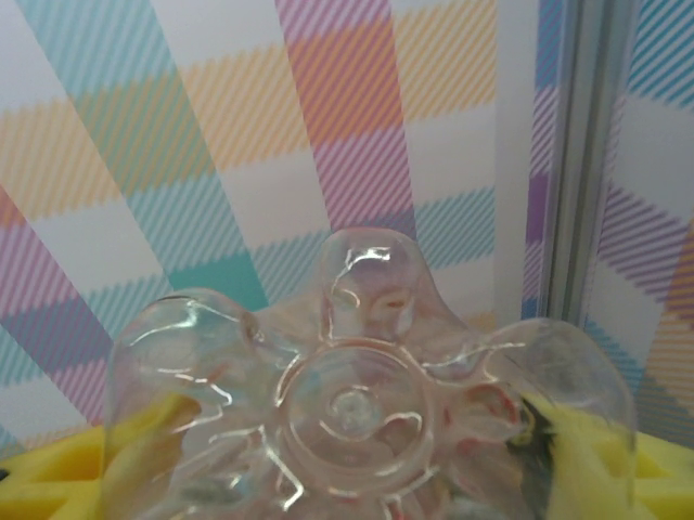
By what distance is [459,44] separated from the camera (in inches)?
14.14

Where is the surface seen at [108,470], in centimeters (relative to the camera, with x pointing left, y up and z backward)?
(3.7, -3.3, -6.7)

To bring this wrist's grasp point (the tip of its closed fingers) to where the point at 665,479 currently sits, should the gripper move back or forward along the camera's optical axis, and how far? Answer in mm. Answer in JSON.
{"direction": "back", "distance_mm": 34}

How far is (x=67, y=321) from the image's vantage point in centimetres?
43.9

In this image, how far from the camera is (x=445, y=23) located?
1.143 feet

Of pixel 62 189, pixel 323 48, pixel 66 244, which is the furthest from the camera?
pixel 66 244

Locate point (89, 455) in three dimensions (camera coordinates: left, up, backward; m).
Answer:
(0.040, -0.031, -0.067)

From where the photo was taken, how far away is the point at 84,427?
0.525 meters

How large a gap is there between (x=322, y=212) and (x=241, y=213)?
79 millimetres

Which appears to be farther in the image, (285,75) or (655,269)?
(655,269)

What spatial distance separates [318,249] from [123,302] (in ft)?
0.686

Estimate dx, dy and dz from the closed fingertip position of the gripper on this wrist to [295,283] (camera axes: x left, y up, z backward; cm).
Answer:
(5.2, 1.1, -37.1)

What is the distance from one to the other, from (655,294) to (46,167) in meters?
0.554

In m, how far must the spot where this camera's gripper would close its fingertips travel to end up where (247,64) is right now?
0.322

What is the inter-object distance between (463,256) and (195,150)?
30.3cm

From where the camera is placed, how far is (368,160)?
40.2 centimetres

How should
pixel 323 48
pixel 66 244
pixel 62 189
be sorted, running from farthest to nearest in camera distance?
pixel 66 244, pixel 62 189, pixel 323 48

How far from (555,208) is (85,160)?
458mm

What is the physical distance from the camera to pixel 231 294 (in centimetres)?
45.6

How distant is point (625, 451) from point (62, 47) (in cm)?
39.9

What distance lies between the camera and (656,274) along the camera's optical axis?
0.385 metres

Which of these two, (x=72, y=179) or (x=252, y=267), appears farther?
(x=252, y=267)

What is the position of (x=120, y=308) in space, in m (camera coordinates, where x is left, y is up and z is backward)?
(0.230, -0.049, -0.442)

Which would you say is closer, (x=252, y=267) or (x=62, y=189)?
(x=62, y=189)

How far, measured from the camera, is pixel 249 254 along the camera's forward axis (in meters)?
0.434

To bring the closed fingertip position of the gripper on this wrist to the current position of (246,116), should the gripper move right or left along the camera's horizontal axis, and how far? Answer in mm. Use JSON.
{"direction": "left", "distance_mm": 82}

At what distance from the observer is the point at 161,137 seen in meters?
0.358
